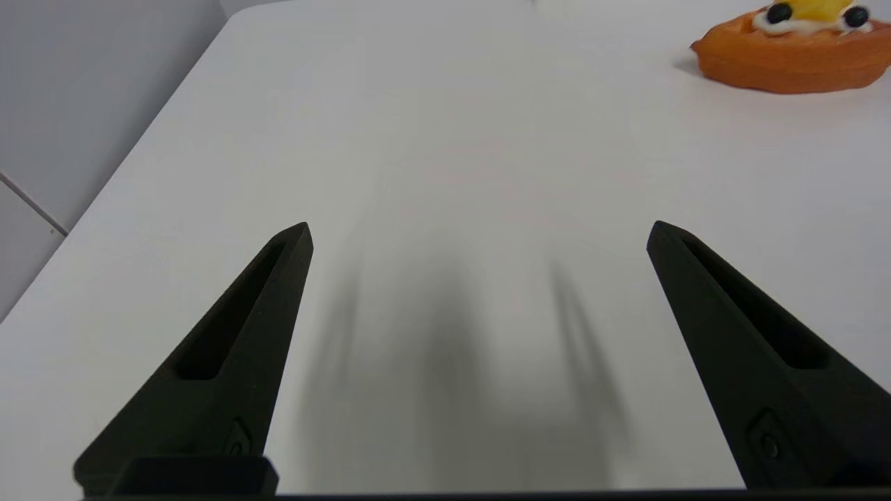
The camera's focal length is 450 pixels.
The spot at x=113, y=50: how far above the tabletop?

2.0 inches

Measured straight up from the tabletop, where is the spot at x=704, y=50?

0.8 inches

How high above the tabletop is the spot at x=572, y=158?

0.0 inches

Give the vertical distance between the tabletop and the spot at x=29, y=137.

2.0 inches

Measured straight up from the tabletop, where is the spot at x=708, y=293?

3.8 inches

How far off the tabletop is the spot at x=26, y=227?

0.7 inches

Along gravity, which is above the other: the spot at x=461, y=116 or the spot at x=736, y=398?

the spot at x=736, y=398

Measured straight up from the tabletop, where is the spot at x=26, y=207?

1.0 inches

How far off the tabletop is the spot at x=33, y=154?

1.7 inches

